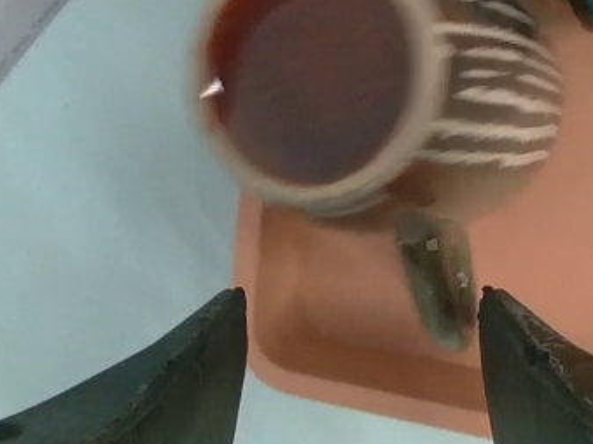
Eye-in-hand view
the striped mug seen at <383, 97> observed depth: 93 mm
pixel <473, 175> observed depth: 110 mm
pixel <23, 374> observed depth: 266 mm
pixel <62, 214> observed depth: 250 mm
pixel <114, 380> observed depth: 99 mm
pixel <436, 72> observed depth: 90 mm
